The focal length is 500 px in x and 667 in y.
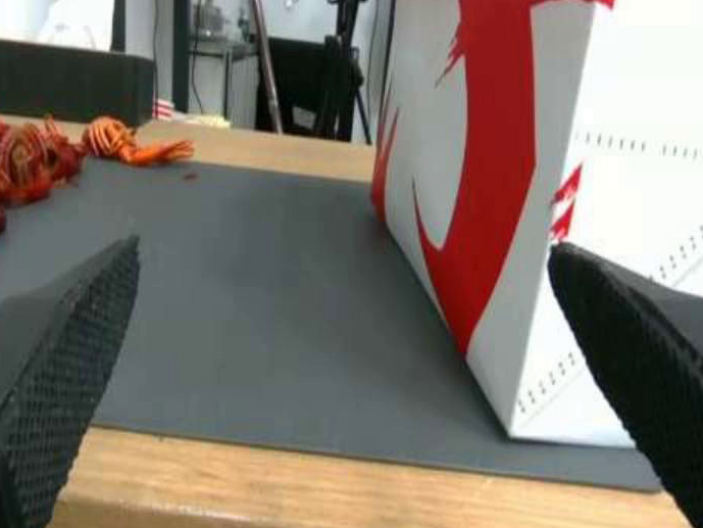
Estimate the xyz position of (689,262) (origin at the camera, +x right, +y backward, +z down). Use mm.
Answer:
(131, -207, -1)

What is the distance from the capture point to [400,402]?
22.8 centimetres

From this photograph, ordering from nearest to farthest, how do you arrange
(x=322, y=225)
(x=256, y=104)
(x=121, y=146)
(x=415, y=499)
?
(x=415, y=499) < (x=322, y=225) < (x=121, y=146) < (x=256, y=104)

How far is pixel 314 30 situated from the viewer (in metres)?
2.71

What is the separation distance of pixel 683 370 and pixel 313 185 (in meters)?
0.48

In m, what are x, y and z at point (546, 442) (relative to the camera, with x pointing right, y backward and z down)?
(0.080, -0.218, 0.056)

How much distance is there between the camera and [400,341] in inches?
10.81

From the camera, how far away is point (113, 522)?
160 mm

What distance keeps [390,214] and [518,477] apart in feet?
0.69

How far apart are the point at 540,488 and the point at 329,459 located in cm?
8.0

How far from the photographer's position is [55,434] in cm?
7.9

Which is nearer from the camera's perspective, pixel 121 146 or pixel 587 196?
pixel 587 196

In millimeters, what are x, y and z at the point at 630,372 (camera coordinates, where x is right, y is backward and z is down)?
(52, -98, 15)

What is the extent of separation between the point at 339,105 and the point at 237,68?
0.49 meters

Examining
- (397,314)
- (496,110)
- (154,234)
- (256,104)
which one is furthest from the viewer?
(256,104)

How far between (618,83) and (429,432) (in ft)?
0.40

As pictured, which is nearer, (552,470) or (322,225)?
(552,470)

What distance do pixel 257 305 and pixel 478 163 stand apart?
0.444 feet

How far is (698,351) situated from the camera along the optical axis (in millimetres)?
83

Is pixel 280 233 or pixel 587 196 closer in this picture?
pixel 587 196

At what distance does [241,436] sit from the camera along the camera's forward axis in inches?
7.67

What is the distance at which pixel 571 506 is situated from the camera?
0.19 m

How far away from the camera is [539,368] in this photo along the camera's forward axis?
0.678ft
